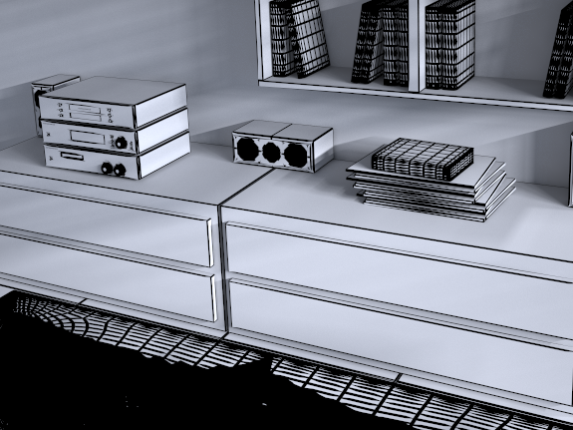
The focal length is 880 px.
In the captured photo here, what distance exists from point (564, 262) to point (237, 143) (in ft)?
4.16

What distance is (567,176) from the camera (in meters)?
2.85

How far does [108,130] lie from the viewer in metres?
3.05

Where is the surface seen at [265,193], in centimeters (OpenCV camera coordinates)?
(-7, -7, 292)

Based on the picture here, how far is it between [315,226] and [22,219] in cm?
120

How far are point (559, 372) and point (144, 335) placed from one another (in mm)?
1198

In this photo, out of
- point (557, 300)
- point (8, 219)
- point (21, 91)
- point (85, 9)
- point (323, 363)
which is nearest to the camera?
point (557, 300)

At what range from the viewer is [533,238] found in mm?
2508

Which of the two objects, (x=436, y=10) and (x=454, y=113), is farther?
(x=454, y=113)

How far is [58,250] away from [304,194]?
0.96 meters

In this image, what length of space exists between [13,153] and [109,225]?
66cm

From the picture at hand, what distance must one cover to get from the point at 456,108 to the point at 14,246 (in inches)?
67.1

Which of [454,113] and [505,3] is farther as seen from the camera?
[454,113]

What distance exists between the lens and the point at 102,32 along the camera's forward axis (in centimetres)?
351

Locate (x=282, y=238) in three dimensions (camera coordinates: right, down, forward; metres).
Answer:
(-0.01, 0.07, 2.74)

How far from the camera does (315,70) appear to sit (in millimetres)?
2968

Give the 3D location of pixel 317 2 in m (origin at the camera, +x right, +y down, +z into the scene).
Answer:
(0.11, -0.73, 2.99)

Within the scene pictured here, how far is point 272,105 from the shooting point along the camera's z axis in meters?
3.26

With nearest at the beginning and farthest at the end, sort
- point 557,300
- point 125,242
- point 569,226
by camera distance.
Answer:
1. point 557,300
2. point 569,226
3. point 125,242

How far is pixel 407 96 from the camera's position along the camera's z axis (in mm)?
2698

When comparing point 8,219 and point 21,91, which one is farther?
point 21,91

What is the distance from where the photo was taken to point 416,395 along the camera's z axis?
1.66m

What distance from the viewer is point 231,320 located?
116 inches
